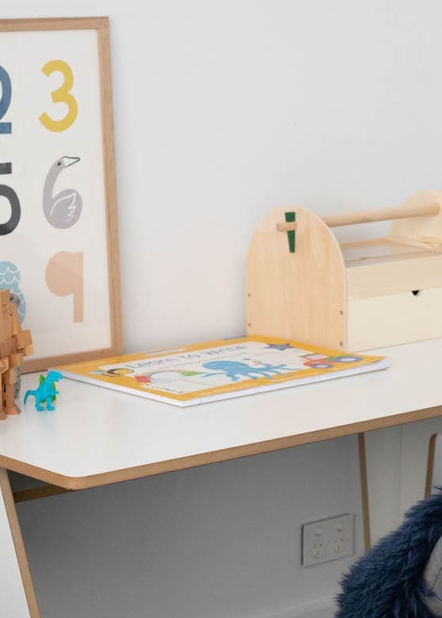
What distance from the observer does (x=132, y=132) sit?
2.25 m

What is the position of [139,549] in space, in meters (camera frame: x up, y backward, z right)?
(-0.43, -2.35, -0.15)

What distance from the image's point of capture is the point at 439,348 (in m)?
2.28

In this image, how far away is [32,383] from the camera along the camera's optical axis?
2.07 meters

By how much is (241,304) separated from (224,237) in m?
0.13

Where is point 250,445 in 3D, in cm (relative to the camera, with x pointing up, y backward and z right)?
(-18, -168, 4)

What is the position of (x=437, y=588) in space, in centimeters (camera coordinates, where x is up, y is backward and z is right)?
(-35, -161, 27)

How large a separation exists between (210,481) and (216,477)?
0.05ft

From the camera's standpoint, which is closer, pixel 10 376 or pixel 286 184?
pixel 10 376

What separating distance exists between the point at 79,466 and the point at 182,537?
854 millimetres

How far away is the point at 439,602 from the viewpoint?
5.33 ft

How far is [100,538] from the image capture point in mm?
2303

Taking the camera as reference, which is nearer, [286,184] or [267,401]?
[267,401]

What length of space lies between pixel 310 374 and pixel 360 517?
2.38 ft

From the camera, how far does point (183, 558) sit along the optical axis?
2.42 metres

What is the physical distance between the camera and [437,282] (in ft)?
7.68

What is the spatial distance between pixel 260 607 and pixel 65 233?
86 cm

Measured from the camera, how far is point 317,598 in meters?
2.61

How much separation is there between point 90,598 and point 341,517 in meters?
0.59

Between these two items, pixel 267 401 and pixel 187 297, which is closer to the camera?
pixel 267 401

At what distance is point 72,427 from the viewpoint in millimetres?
1800
